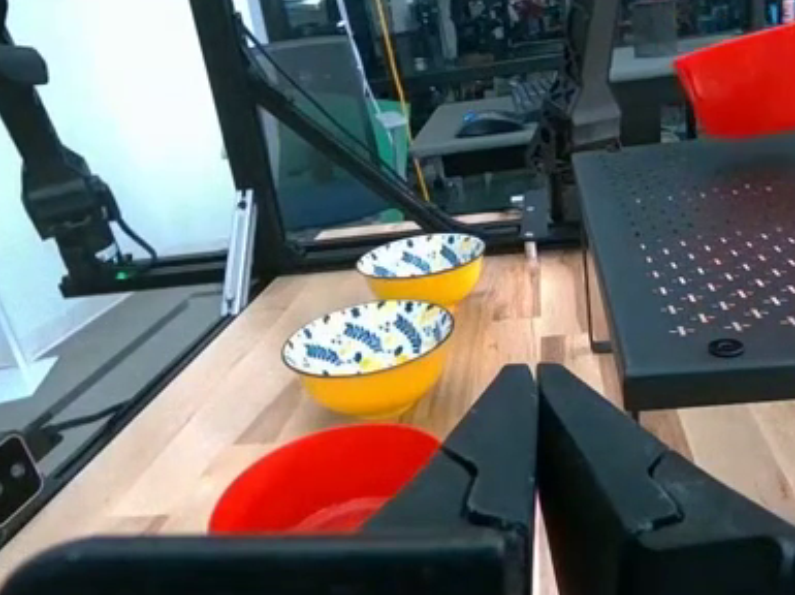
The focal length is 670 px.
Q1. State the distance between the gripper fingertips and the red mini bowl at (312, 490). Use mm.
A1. 302

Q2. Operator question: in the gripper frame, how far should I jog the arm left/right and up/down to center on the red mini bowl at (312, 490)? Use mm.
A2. left 103 and down 187

